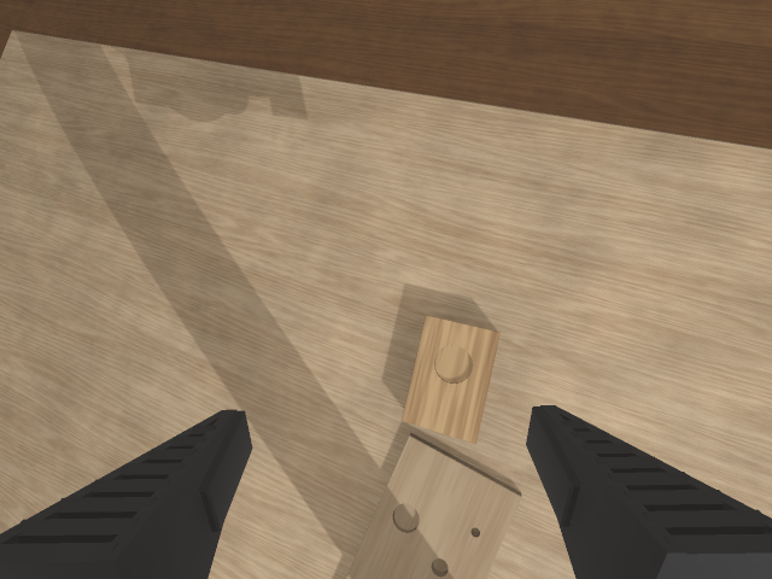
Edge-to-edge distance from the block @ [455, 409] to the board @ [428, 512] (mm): 12
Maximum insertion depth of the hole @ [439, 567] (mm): 7
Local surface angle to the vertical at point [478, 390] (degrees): 90
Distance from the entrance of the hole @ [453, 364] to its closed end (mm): 3
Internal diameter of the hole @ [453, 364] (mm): 27
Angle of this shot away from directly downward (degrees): 16
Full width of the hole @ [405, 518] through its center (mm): 20
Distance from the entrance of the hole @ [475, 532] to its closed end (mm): 8
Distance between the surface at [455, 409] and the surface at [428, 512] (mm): 81
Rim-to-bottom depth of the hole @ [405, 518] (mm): 5
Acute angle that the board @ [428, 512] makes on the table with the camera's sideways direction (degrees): 65
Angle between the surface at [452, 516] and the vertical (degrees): 90
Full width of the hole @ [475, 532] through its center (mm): 6
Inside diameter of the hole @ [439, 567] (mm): 12
